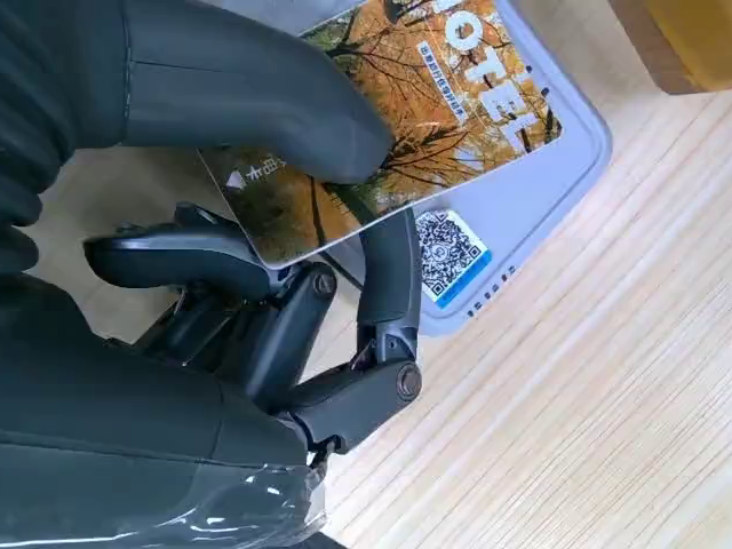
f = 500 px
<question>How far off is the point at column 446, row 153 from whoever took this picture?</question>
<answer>Around 4.7 inches.</answer>
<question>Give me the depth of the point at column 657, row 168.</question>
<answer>Around 7.2 inches.</answer>
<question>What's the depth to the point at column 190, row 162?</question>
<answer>Around 6.4 inches.</answer>
